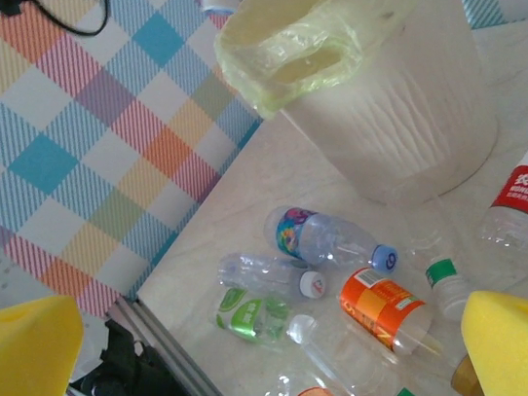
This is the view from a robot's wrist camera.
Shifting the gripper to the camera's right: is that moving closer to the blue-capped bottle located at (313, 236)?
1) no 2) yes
2)

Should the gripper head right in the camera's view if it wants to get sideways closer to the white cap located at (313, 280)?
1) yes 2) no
1)

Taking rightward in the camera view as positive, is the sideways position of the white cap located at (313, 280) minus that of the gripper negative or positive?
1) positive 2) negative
1)

